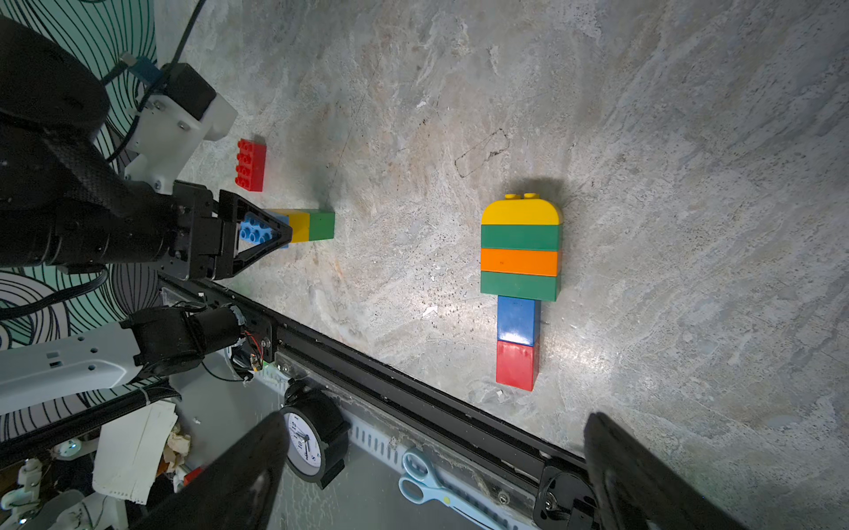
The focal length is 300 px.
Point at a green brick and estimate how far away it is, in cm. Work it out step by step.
Location: (520, 285)
Opposite edges: (481, 283), (559, 289)
Apparent size = √((559 − 481)² + (289 − 283)²) = 78 px
Actual size ≈ 6.4 cm
Distance from the camera = focal length × actual size / apparent size = 300 × 6.4 / 78 = 24.6 cm
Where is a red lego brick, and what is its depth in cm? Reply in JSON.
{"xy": [252, 151], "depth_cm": 41.8}
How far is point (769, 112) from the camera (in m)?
0.19
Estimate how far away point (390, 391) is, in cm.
37.5
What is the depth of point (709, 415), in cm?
22.7
